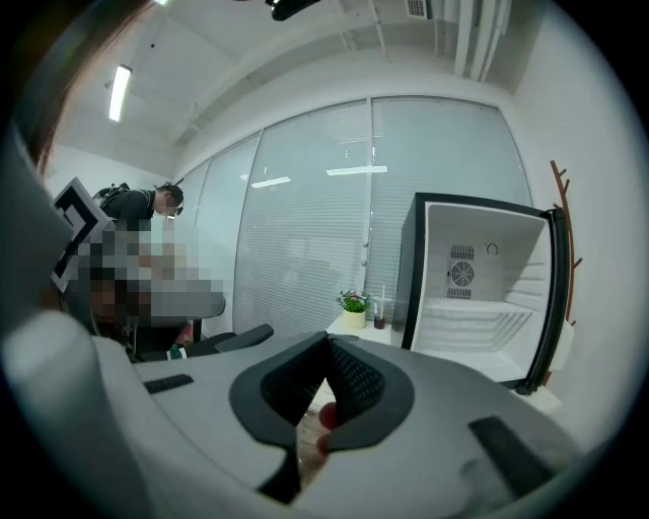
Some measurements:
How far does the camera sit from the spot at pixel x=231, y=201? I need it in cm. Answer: about 135.0 cm
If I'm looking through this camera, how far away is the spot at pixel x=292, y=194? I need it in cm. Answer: about 105.6 cm
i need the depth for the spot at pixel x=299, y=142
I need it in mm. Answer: about 1080 mm
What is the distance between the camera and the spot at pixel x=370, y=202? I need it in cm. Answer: about 83.8 cm
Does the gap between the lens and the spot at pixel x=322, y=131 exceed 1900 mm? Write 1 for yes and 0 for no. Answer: 0
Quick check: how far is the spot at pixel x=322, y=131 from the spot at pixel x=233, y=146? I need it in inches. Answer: about 50.4 in
